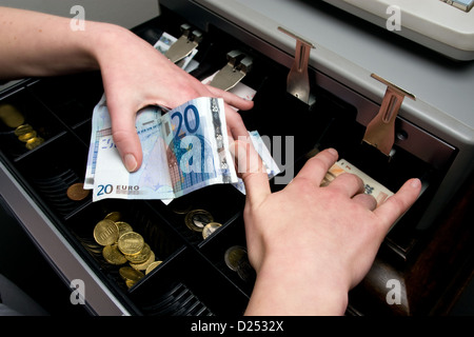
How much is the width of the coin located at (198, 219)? 0.023 meters wide.
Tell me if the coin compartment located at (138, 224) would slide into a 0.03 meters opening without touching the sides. No
